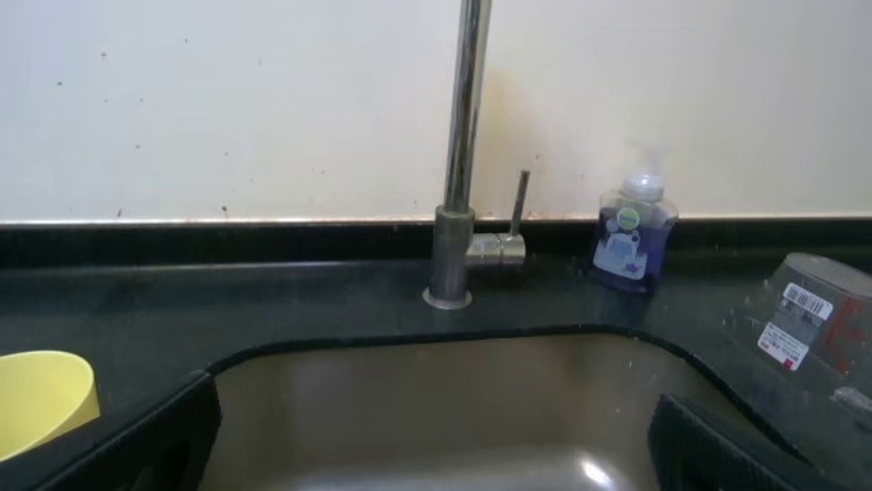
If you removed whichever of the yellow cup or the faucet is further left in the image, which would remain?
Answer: the faucet
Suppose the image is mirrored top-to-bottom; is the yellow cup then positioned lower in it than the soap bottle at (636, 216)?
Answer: no
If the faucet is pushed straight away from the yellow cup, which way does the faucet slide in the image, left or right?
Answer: right
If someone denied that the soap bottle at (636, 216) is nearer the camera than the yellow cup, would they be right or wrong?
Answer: right
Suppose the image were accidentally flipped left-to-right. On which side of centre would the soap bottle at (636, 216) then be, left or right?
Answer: left
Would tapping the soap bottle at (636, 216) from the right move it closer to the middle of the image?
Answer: yes
